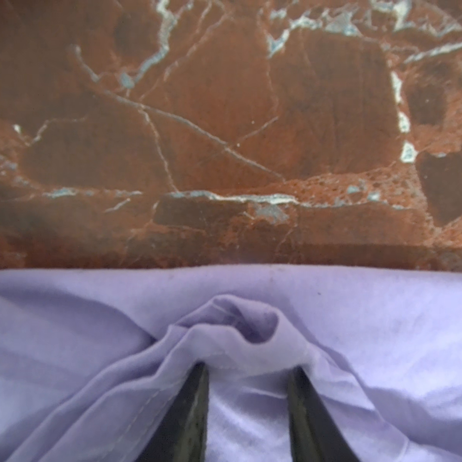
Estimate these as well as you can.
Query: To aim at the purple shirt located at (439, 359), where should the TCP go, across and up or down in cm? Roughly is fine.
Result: 7 to the right and 0 up
